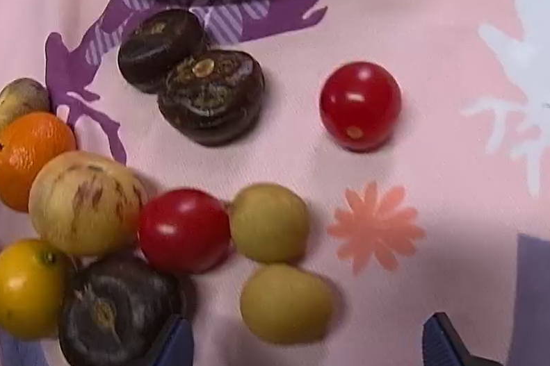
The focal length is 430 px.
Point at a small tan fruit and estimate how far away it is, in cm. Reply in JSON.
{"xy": [285, 303], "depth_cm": 12.3}
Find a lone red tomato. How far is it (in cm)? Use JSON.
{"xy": [359, 105], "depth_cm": 14.2}
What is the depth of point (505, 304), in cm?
13.0
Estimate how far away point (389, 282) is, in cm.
13.9
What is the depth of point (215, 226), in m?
0.138
